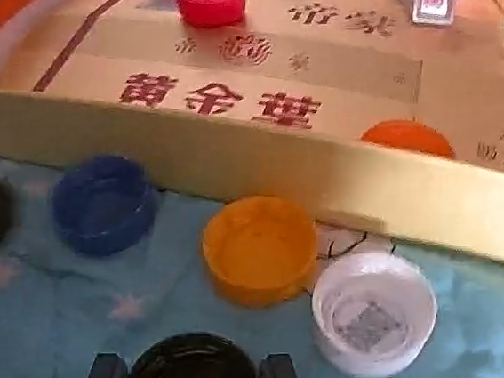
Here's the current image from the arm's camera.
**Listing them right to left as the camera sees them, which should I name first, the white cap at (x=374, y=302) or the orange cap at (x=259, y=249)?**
The white cap

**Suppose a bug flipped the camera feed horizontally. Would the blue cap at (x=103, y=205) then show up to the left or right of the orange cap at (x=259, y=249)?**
Right

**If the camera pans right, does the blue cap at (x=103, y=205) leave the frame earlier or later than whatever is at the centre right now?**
Earlier

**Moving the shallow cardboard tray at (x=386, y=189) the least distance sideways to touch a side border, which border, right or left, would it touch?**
Right

